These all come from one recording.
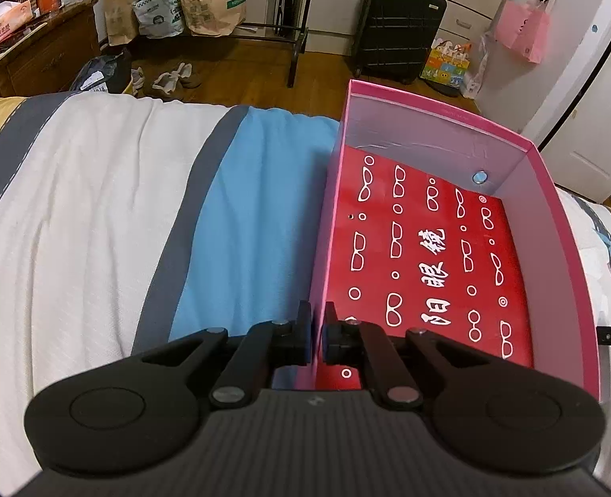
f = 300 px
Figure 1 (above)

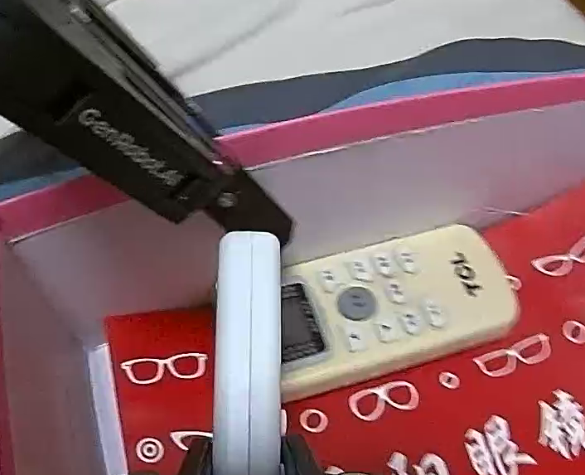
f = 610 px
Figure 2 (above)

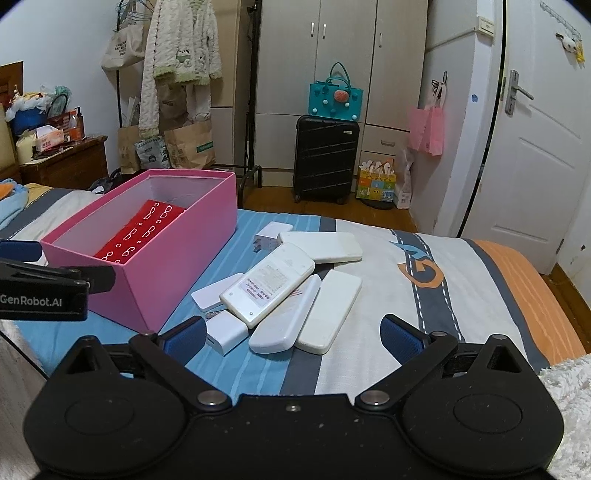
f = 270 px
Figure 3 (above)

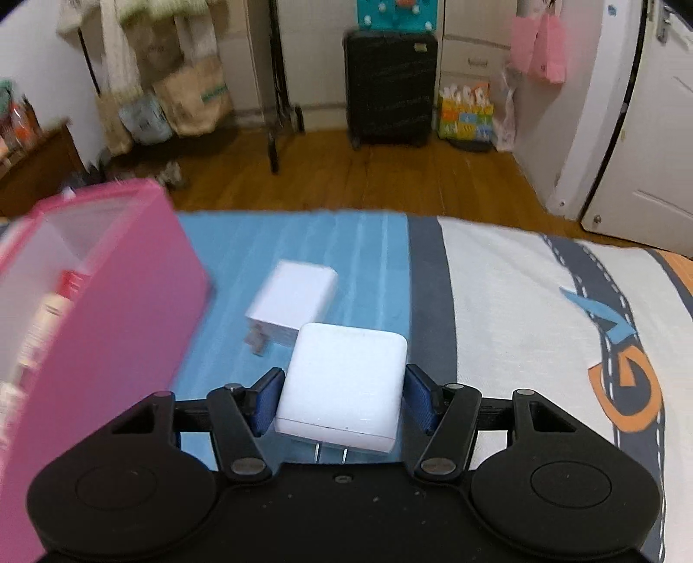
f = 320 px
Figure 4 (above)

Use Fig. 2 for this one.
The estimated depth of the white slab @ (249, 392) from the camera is 13.2 centimeters.
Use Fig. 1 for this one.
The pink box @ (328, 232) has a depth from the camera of 16.5 centimeters.
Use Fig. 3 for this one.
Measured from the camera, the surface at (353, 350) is 29.0 centimeters away.
